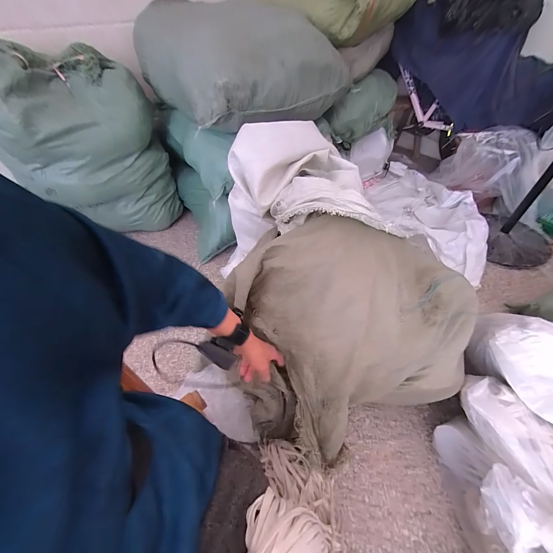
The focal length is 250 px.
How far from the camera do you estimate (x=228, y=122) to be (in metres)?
0.90

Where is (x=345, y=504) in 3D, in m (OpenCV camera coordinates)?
(0.171, 0.567, 0.627)

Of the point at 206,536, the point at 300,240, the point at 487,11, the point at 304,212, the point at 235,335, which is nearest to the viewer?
the point at 206,536

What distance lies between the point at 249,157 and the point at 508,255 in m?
1.22

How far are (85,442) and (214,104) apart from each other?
0.93 metres

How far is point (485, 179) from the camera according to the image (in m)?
1.23

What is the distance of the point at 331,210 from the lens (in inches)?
22.16

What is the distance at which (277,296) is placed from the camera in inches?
21.49

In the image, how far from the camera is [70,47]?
3.302ft

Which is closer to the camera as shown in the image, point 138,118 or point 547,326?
point 547,326

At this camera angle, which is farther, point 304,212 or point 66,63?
point 66,63

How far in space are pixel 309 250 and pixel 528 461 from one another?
0.59m

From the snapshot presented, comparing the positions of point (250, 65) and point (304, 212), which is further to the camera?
point (250, 65)

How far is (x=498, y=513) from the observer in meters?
0.47

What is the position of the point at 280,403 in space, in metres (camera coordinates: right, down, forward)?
(0.010, 0.316, 0.627)

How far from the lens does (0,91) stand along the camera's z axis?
3.000 feet

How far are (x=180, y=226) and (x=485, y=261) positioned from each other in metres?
1.49

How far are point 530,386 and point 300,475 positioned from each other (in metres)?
0.55

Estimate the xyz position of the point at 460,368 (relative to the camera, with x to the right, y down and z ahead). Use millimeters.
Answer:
(440, 219, 604)

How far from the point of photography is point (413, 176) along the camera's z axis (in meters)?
1.50

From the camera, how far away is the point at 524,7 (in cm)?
108.8

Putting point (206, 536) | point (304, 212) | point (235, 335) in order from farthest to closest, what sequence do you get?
point (304, 212) → point (235, 335) → point (206, 536)

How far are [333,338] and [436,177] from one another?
1411mm
